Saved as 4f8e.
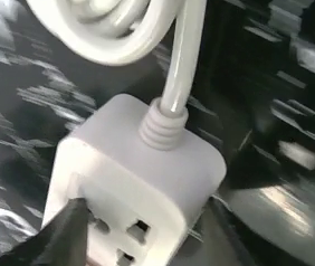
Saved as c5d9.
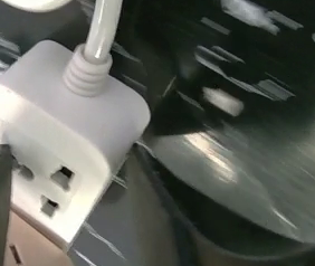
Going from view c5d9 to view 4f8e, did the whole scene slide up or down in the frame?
down

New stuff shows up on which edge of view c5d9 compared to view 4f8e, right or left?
right

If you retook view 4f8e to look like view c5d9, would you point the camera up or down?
down

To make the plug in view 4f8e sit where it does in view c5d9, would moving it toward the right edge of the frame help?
no

